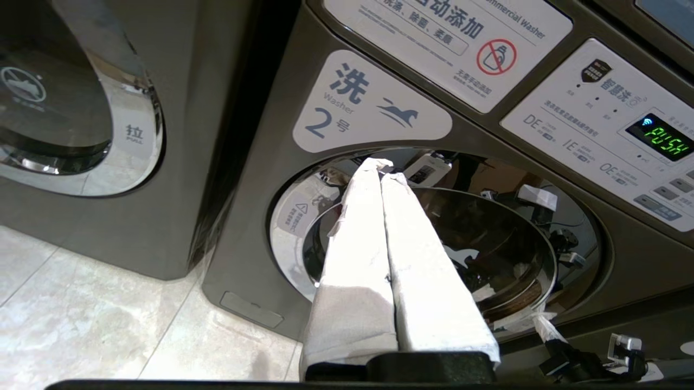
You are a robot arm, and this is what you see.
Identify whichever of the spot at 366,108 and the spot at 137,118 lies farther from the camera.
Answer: The spot at 137,118
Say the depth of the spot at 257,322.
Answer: 1.001 m
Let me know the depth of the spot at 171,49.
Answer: 0.420 m
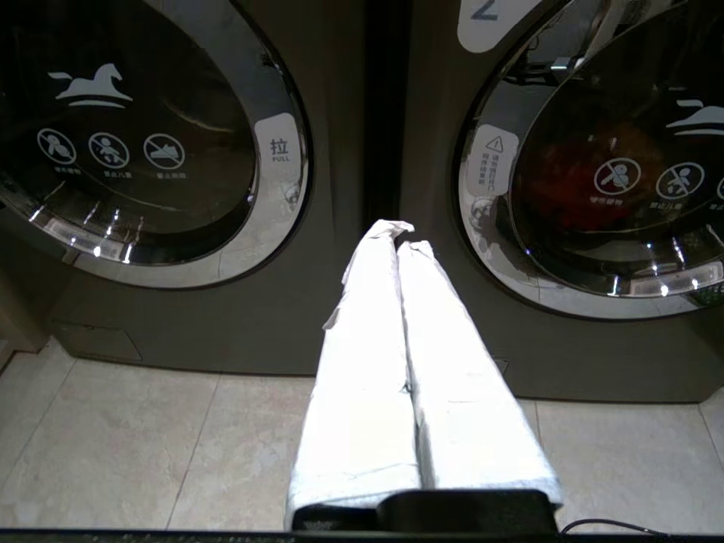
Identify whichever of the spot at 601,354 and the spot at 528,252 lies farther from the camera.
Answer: The spot at 601,354
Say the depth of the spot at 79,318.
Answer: 0.973 m
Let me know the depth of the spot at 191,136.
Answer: 0.652 m
